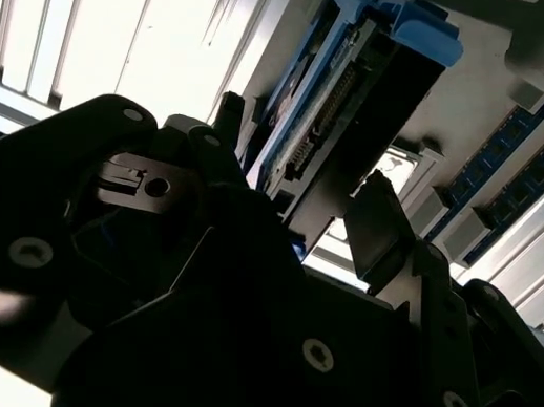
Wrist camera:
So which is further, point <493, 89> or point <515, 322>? point <493, 89>
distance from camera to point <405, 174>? ~10.8 inches
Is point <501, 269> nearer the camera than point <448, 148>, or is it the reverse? point <448, 148>
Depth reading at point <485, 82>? ~9.9 inches
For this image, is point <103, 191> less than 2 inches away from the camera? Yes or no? no
